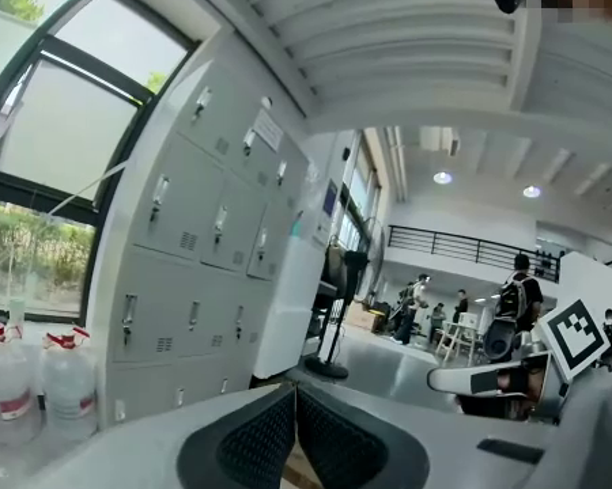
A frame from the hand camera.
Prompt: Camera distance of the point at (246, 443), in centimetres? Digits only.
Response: 5.1

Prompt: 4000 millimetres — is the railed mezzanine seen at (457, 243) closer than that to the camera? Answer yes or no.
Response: no

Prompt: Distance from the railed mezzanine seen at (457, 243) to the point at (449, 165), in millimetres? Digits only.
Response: 2313

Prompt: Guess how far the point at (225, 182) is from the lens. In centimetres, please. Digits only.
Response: 89.7

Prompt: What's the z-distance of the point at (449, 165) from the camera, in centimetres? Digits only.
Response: 510.6

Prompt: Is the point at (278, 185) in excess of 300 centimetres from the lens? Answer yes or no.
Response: no

